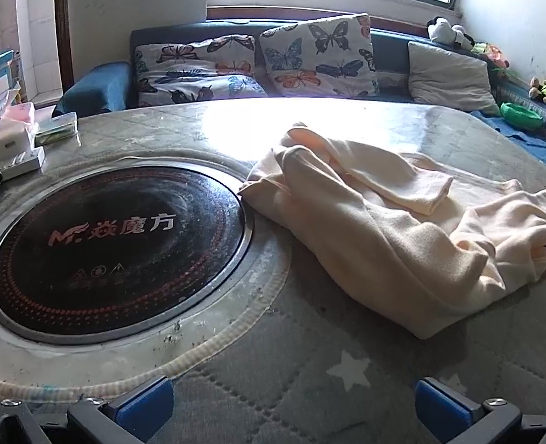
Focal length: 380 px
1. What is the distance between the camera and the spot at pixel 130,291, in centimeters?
23.8cm
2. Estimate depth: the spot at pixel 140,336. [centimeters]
20.7cm
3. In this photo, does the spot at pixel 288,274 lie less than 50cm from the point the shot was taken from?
yes
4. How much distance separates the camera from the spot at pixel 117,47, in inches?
72.8in
